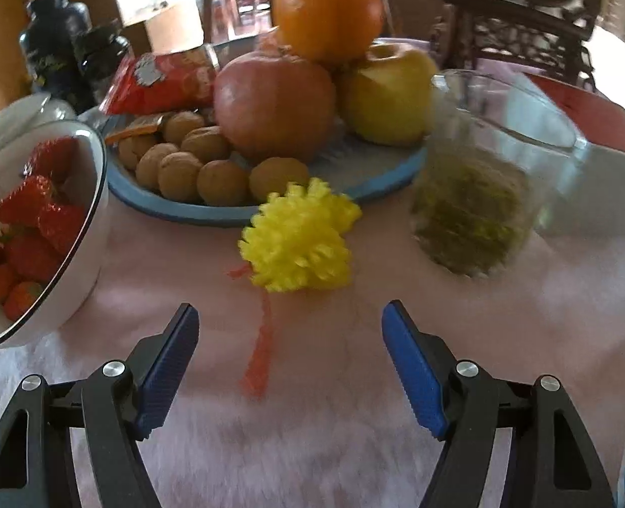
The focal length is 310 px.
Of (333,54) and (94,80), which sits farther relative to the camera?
(94,80)

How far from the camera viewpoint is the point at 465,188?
117mm

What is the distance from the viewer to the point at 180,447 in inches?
4.06

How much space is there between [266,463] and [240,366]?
0.045 metres

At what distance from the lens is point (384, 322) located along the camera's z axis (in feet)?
0.371

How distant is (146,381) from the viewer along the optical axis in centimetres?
6.7

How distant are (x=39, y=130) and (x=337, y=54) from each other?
0.671ft

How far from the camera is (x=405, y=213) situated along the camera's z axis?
0.566ft

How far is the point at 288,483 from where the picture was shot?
0.097 m

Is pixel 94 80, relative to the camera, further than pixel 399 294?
Yes

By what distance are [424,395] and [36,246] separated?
0.191 metres

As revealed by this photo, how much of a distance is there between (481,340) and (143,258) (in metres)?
0.185

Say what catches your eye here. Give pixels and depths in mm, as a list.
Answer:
- yellow paper flower [301,237]: 103 mm
- thin orange-red strip [261,348]: 131 mm
- red snack bag [160,84]: 205 mm
- blue plate [170,207]: 158 mm

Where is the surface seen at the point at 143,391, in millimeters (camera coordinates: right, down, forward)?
(-41, 36, 64)

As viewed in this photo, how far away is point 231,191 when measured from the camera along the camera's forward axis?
0.534 feet

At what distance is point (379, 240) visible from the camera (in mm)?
162

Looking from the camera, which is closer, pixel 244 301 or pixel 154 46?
pixel 244 301

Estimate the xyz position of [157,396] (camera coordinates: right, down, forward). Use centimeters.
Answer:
(-4.0, 3.9, 6.8)
